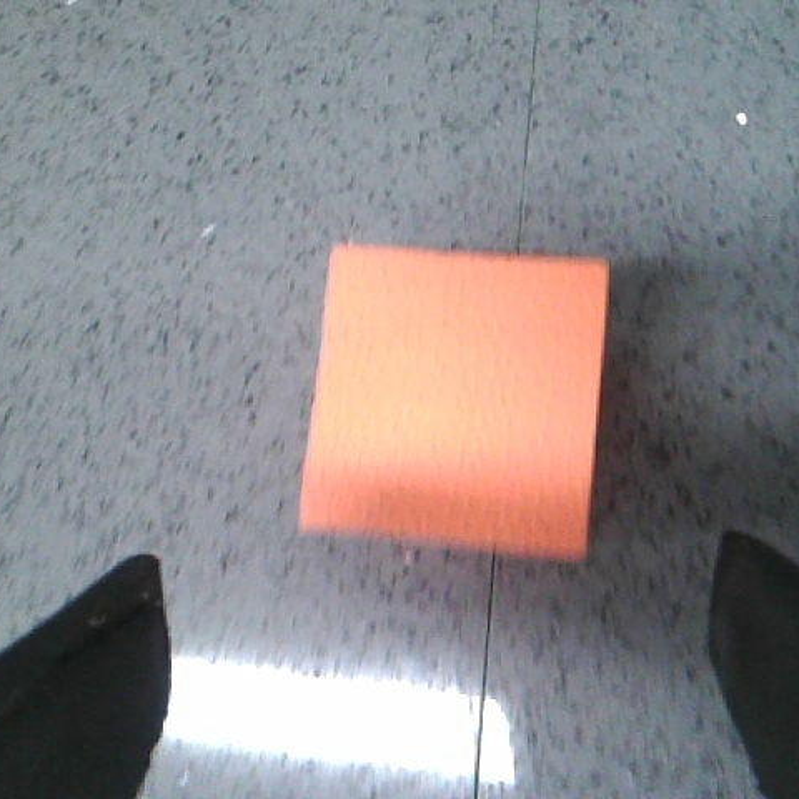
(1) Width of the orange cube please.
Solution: about 61 millimeters
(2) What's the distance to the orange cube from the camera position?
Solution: about 172 millimeters
